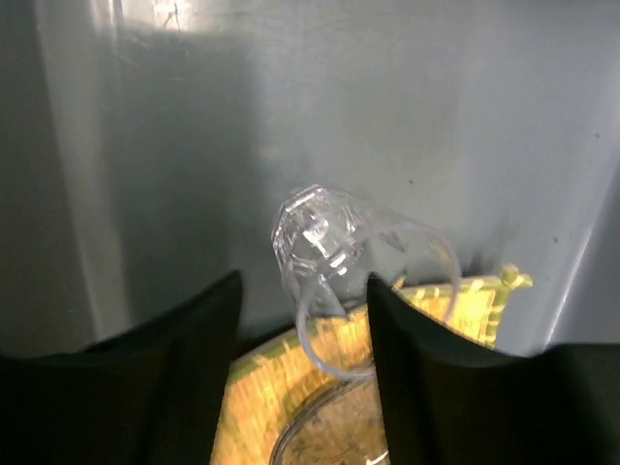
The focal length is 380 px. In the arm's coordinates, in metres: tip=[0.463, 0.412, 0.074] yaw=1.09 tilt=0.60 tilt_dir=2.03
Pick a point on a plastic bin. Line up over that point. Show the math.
Plastic bin: pixel (435, 116)
Going straight down, the gripper lands at: (271, 233)
Error right in the image ≈ 0.091 m
Error up in the image ≈ 0.053 m
Image right, in the arm's axes = (cos(yaw), sin(yaw)) = (cos(1.09), sin(1.09)) = (0.462, 0.887)
Image up, in the arm's axes = (-sin(yaw), cos(yaw)) = (-0.887, 0.462)
Move = error right · image right + error up · image up = 0.091 · (0.462, 0.887) + 0.053 · (-0.887, 0.462) = (-0.005, 0.105) m
Goal = tip + move = (0.463, 0.412) + (-0.005, 0.105) = (0.458, 0.517) m
Length of the move = √((-0.005)² + 0.105²) = 0.105 m
Lined up before moving (within 0.02 m)? 0.105 ≥ 0.02, so no
